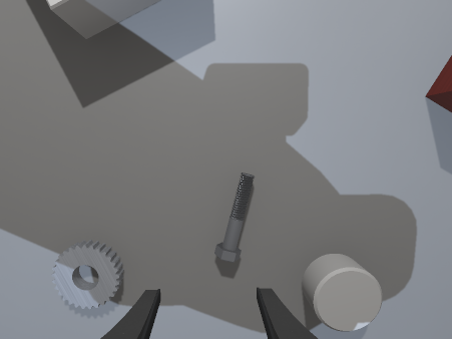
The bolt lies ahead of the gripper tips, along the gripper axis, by 0.049 meters.
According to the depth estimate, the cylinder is 0.146 meters from the camera.
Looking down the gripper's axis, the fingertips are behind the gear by 0.052 meters.
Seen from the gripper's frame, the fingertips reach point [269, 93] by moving 0.032 meters right, 0.081 meters up and 0.061 meters forward.
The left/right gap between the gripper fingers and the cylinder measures 0.069 meters right.
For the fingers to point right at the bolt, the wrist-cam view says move up.
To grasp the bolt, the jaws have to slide right.
